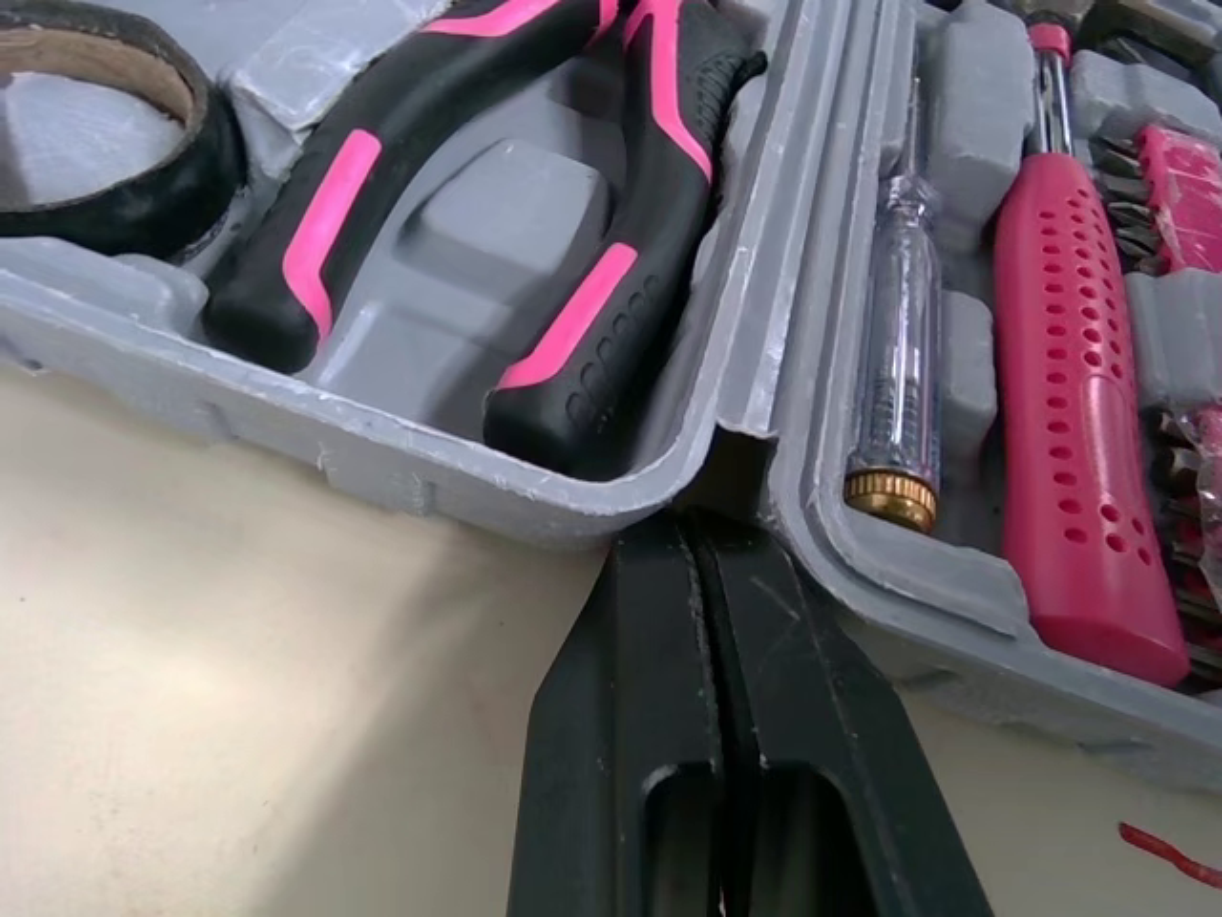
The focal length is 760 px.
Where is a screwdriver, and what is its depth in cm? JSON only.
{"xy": [1079, 545], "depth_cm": 9.1}
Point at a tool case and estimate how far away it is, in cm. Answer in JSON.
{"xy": [760, 358], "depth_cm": 8.9}
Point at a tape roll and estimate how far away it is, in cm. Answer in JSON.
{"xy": [163, 209], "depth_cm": 9.0}
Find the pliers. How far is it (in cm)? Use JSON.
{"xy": [281, 285], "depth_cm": 8.3}
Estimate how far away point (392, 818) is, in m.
0.08
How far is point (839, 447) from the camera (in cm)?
8.4
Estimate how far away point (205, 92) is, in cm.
9.6
